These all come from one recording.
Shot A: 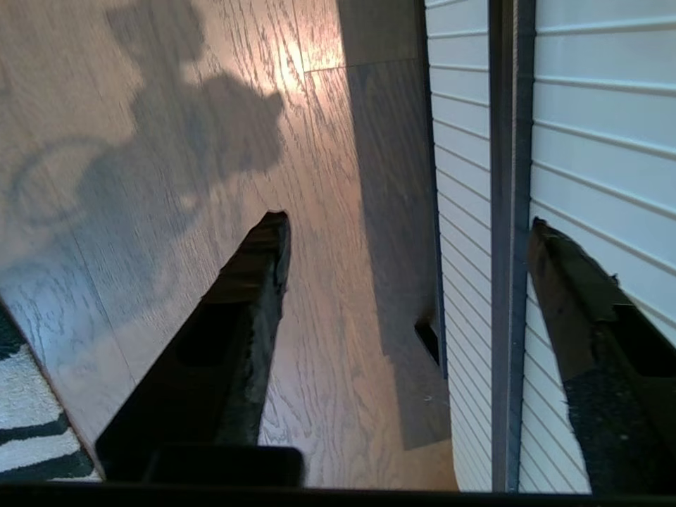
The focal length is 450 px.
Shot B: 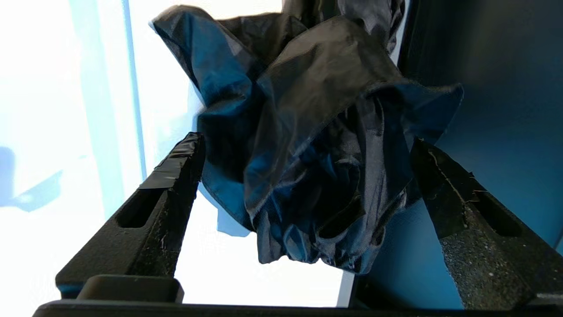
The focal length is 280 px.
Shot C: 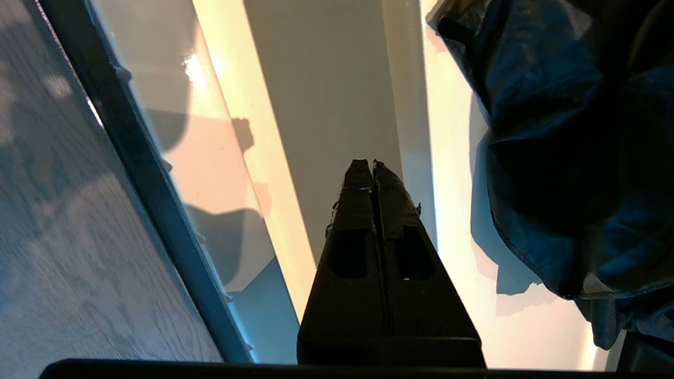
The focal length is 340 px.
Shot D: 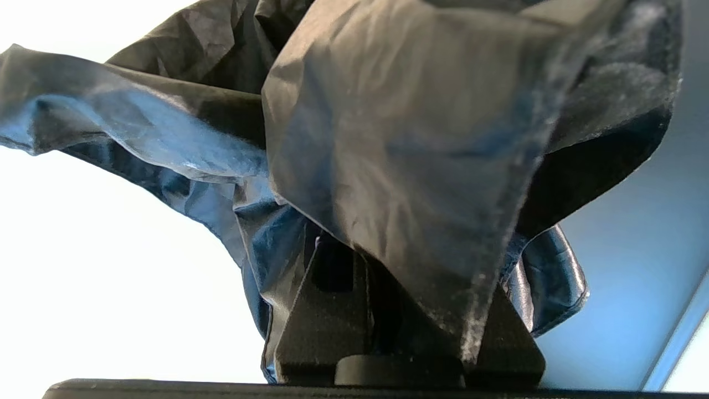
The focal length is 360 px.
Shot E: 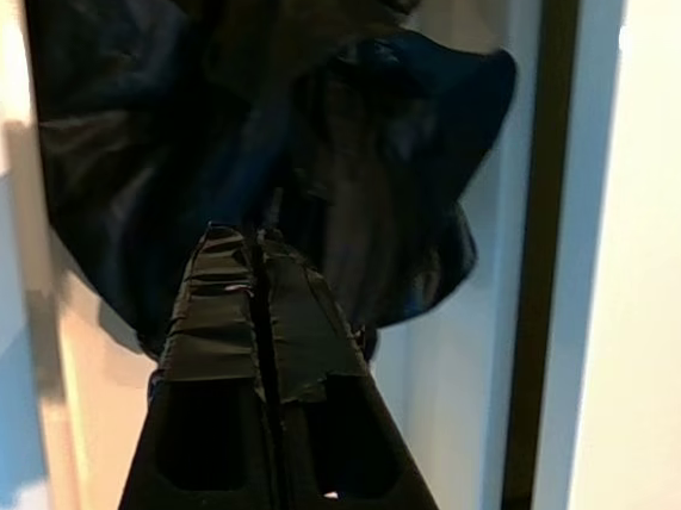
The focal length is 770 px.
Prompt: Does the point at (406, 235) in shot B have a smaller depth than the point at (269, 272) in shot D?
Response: no

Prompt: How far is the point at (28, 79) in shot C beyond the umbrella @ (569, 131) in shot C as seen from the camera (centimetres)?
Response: 23.8

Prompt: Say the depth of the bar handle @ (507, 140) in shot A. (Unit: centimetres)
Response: 24.1

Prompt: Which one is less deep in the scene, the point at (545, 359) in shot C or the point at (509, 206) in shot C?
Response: point at (509, 206) in shot C

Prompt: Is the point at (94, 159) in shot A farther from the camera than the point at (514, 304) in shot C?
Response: yes

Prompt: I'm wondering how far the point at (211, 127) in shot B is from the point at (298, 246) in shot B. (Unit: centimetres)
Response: 9.0

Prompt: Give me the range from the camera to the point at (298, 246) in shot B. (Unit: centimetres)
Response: 17.9

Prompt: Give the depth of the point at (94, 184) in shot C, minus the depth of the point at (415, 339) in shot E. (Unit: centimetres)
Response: 8.1

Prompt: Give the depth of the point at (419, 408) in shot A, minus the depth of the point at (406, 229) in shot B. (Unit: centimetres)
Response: 19.4

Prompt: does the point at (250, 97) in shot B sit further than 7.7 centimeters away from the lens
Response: yes

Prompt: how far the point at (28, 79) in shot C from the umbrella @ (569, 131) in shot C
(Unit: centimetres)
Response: 49.8

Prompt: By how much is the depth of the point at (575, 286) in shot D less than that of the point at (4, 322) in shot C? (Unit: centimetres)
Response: 28.7

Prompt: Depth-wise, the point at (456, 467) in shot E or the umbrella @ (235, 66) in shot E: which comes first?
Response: umbrella @ (235, 66) in shot E

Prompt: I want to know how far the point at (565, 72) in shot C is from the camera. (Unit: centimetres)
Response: 11.4

